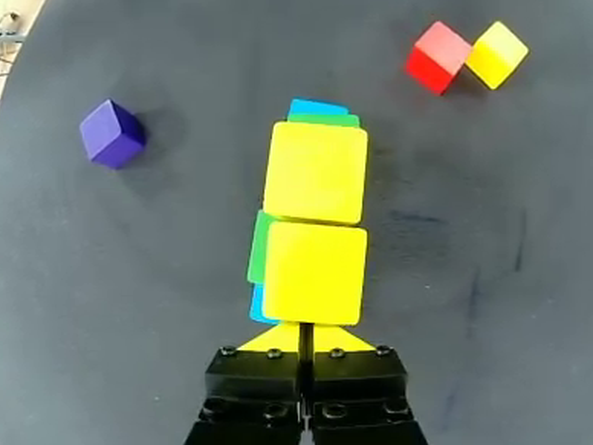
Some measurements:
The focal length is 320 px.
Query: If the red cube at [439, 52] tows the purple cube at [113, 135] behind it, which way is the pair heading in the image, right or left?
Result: Right.
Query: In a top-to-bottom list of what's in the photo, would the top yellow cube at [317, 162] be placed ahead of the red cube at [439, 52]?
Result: No.
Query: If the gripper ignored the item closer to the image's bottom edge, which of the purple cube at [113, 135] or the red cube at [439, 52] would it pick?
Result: The red cube.
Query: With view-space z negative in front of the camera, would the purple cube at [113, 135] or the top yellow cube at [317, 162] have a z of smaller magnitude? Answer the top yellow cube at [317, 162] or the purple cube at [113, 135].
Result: The top yellow cube.
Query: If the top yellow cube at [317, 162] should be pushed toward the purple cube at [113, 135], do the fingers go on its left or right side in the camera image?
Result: Right.
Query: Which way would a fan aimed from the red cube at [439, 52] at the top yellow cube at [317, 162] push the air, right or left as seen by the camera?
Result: Left.
